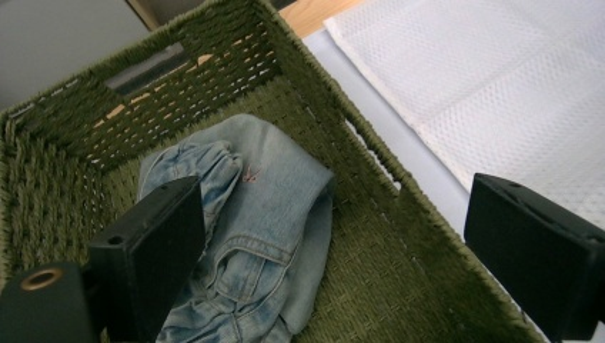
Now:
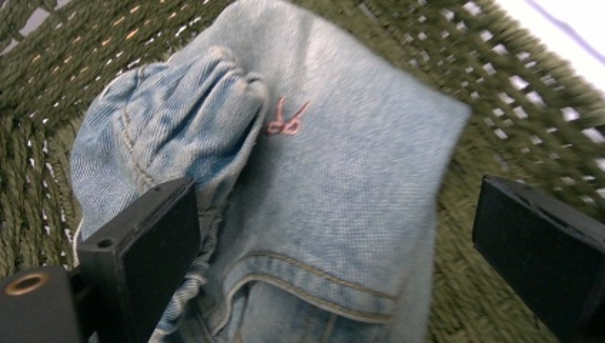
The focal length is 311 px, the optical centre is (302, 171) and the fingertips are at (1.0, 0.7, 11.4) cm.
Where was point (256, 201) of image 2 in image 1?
[234, 214]
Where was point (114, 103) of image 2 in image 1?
[167, 163]
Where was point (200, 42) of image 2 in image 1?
[211, 132]
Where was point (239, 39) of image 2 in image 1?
[232, 133]
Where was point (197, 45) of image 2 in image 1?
[210, 133]
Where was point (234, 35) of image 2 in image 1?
[230, 131]
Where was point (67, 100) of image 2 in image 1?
[119, 153]
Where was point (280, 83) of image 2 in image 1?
[250, 158]
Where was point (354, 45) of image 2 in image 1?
[286, 141]
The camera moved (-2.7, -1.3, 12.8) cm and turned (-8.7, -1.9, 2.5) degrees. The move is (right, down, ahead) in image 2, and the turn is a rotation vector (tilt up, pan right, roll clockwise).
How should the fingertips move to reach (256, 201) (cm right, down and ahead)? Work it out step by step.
In image 1: (234, 214)
Lens distortion: small
With the camera's turn undone = (234, 214) rotated by (8.7, 1.9, -2.5) degrees = (246, 169)
Shift in y = 169 - 201 = -32 px
Pixels from centre = 169 - 171 = -2 px
Depth = (focal length × move down - pixels from centre × move ahead) / shift = (311 × (-1.3) - (-2) × 12.8) / (-32) = (-404.3 - (-25.6)) / (-32) = -378.7 / (-32) = 11.8 cm
Right of the camera = (x - centre x) × depth / focal length = (256 - 302) × 11.8 / 311 = -1.7 cm
Down from the camera = (y - centre y) × depth / focal length = (201 - 171) × 11.8 / 311 = 1.1 cm
From the fingertips = (right, down, depth) - fingertips = (-1.7, 1.1, 11.8) - (1.0, 0.7, 11.4) = (-2.7, 0.4, 0.4) cm
Is that point where the fingertips would close? maybe
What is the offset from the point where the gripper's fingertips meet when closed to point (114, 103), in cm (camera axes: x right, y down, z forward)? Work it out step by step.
In image 1: (167, 163)
Lens distortion: small
With the camera's turn undone = (167, 163) rotated by (8.7, 1.9, -2.5) degrees = (176, 121)
Shift in x = 176 - 114 = 62 px
Pixels from centre = 176 - 302 = -126 px
Depth = (focal length × move right - pixels from centre × move ahead) / shift = (311 × (-2.7) - (-126) × 12.8) / 62 = (-839.7 - (-1612.8)) / 62 = 773.1 / 62 = 12.5 cm
Right of the camera = (x - centre x) × depth / focal length = (114 - 302) × 12.5 / 311 = -7.6 cm
Down from the camera = (y - centre y) × depth / focal length = (103 - 171) × 12.5 / 311 = -2.7 cm
From the fingertips = (right, down, depth) - fingertips = (-7.6, -2.7, 12.5) - (1.0, 0.7, 11.4) = (-8.6, -3.4, 1.1) cm
Is that point where the fingertips would close? no
